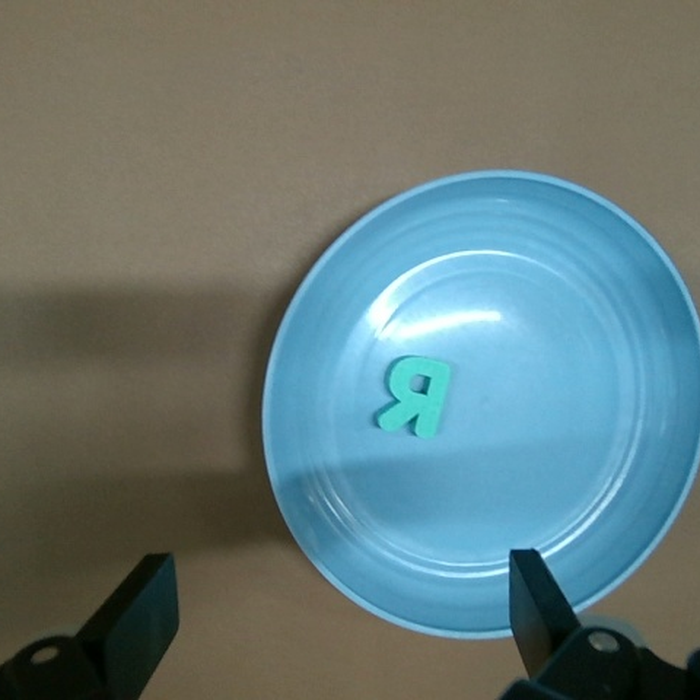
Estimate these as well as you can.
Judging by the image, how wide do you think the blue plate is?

Best guess: 0.193 metres.

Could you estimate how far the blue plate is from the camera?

Its depth is about 0.253 metres.

